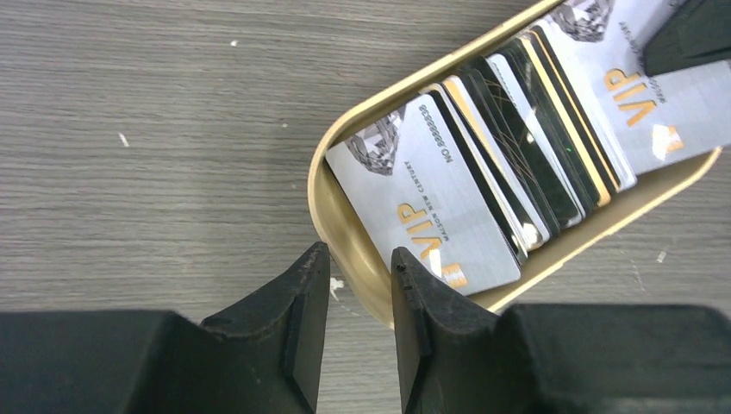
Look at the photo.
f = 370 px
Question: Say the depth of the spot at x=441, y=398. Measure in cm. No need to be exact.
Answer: Maybe 6cm.

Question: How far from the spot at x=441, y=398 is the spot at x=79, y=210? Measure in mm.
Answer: Roughly 188mm.

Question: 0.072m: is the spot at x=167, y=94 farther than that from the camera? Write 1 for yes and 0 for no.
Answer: 1

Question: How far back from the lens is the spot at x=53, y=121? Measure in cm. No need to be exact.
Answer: Depth: 17cm.

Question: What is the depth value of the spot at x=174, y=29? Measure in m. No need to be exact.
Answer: Approximately 0.17m.

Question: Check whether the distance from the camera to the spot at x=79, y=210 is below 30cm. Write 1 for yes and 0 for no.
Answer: 1

